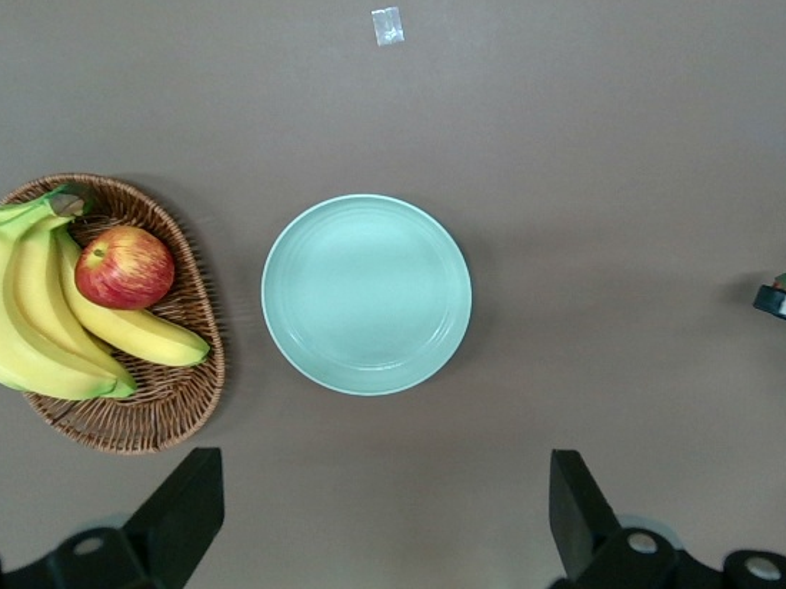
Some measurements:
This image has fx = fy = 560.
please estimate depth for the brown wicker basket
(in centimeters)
55.5
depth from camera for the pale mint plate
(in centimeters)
53.8
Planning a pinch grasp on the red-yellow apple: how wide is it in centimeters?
7.6
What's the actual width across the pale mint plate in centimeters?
19.6
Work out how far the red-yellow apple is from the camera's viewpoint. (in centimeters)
46.2
